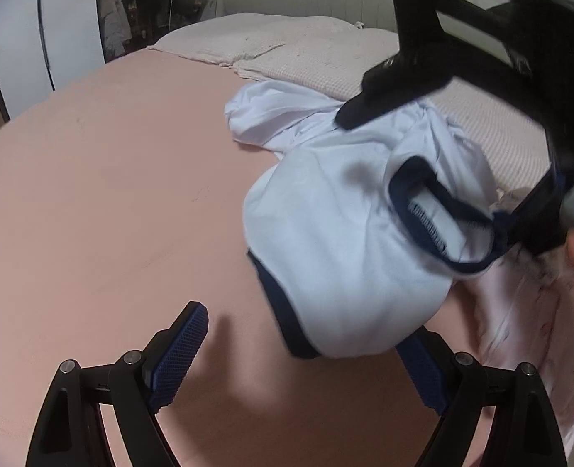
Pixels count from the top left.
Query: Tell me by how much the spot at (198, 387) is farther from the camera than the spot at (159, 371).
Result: 50mm
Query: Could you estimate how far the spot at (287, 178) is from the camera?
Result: 163mm
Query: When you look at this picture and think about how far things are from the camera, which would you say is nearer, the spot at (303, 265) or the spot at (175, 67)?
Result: the spot at (303, 265)
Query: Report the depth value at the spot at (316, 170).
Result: 155mm
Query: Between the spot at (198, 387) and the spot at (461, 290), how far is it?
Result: 188mm
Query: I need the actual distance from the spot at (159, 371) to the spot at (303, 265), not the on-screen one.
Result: 81mm
